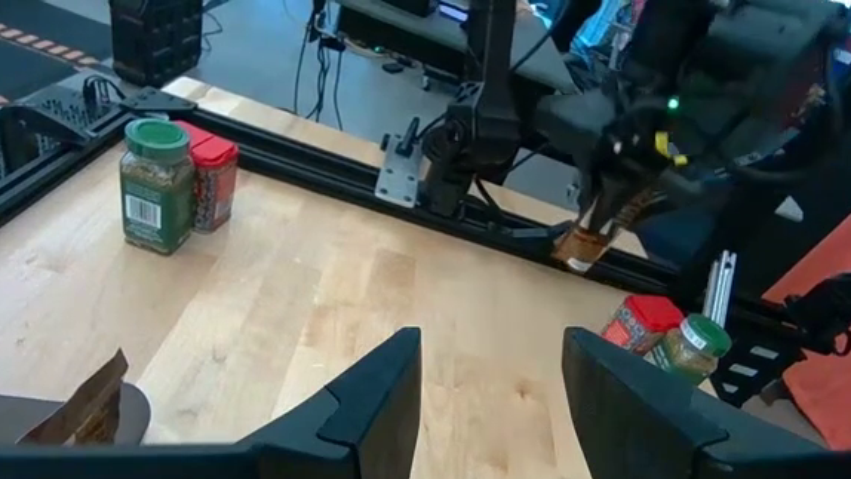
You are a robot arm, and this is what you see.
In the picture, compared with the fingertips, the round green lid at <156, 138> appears higher.
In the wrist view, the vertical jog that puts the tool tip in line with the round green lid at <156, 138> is 3 centimetres up.
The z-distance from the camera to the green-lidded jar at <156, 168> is 37 centimetres.
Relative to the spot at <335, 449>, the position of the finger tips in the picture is higher.
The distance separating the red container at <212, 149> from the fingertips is 40 centimetres.
